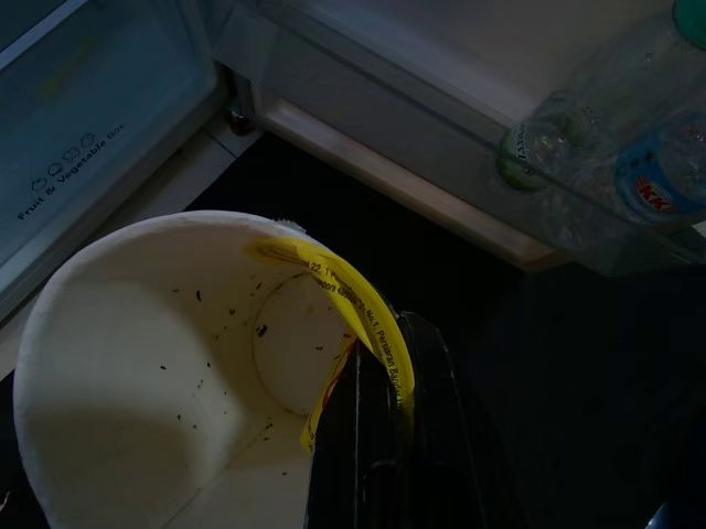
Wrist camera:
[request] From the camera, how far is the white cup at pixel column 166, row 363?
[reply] 12 centimeters
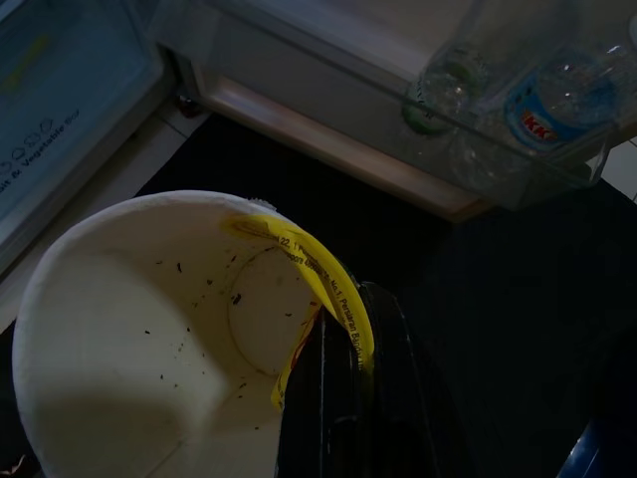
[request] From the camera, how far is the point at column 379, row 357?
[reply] 7 centimeters
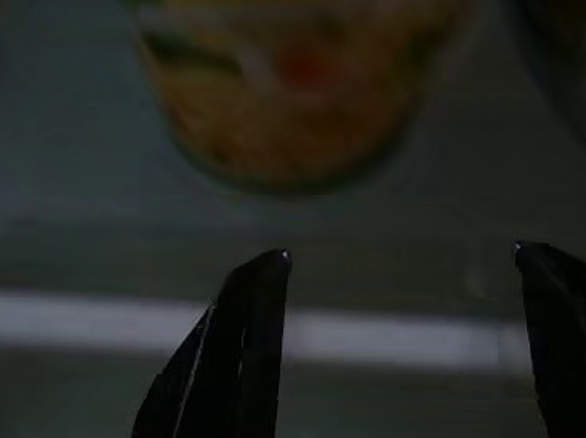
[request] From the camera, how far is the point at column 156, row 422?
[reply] 8 centimeters
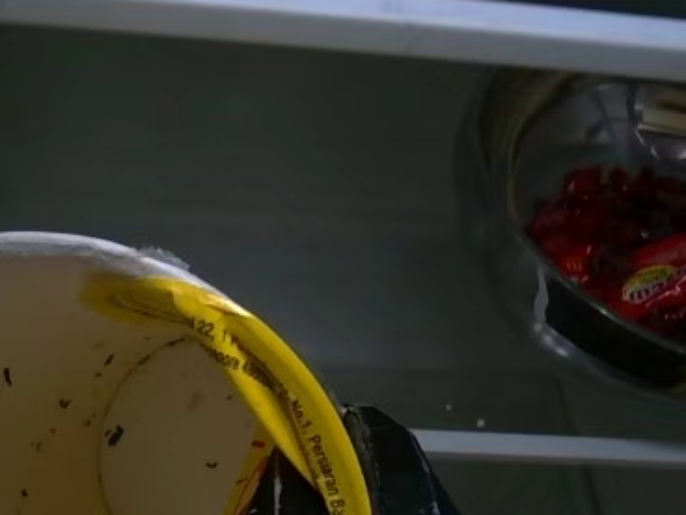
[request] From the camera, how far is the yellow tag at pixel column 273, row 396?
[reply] 8 centimeters
